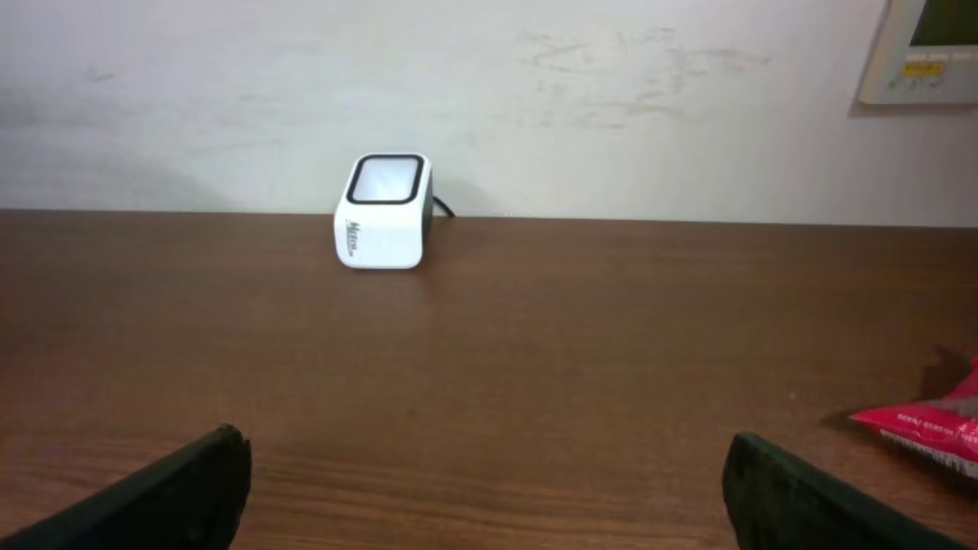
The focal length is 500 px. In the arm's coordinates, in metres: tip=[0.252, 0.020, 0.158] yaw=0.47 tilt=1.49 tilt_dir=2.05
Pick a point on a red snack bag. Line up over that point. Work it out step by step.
Red snack bag: at (932, 427)
Spot straight below the gripper: below the image
Gap right in the image: about 0.243 m
Gap up in the image: about 0.134 m
Image right, in the arm's axes = (cos(yaw), sin(yaw)) = (cos(0.47), sin(0.47)) = (0.892, 0.453)
Image up, in the arm's axes = (-sin(yaw), cos(yaw)) = (-0.453, 0.892)
Move = gap right * image right + gap up * image up = 0.243 * (0.892, 0.453) + 0.134 * (-0.453, 0.892) = (0.156, 0.230) m
Goal = tip + move = (0.252, 0.020) + (0.156, 0.230) = (0.408, 0.250) m
Length of the move = sqrt(0.156^2 + 0.230^2) = 0.278 m
Lined up before the move (within 0.02 m)? 0.278 >= 0.02, so no
